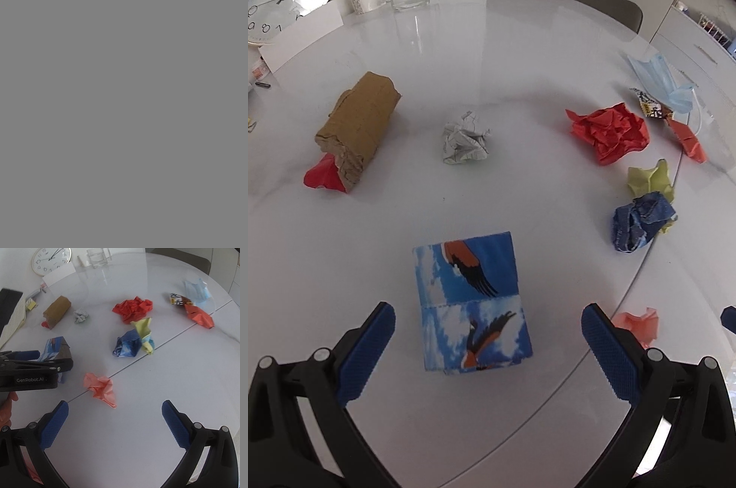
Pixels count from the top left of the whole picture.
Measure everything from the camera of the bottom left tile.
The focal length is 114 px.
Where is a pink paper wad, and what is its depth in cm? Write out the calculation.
Location: (101, 388)
Edge pixels: (84, 378), (114, 394)
Size in pixels = √((114 − 84)² + (394 − 378)²) = 34 px
Real size ≈ 5.1 cm
Distance from the camera = focal length × real size / size in pixels = 114 × 5.1 / 34 = 17.1 cm
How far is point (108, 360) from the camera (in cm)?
19.6
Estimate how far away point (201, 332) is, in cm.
17.8
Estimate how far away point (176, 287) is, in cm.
24.3
